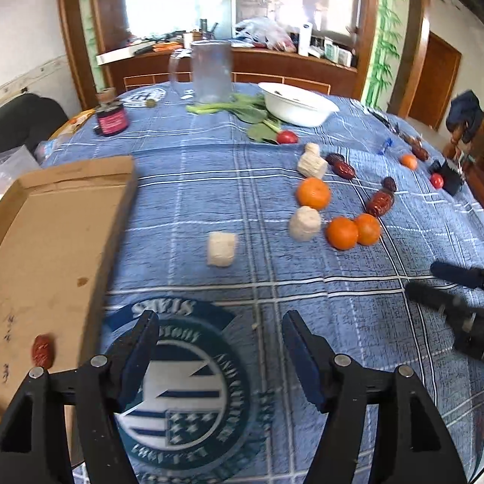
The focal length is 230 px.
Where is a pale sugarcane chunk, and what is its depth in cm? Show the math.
Pixel: (304, 224)
Edge pixels: (294, 213), (315, 234)
Apparent span = sqrt((315 - 294)^2 + (234 - 213)^2) = 30 px
True span: about 2.6 cm
Distance from the camera = focal length * true span / apparent span = 230 * 2.6 / 30 = 19.9 cm
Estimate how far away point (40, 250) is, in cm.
20.0
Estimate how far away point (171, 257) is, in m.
0.203
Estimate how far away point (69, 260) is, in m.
0.195
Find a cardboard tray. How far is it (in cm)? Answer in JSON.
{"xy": [34, 275], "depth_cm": 18.2}
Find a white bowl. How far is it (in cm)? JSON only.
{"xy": [294, 105], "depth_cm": 30.4}
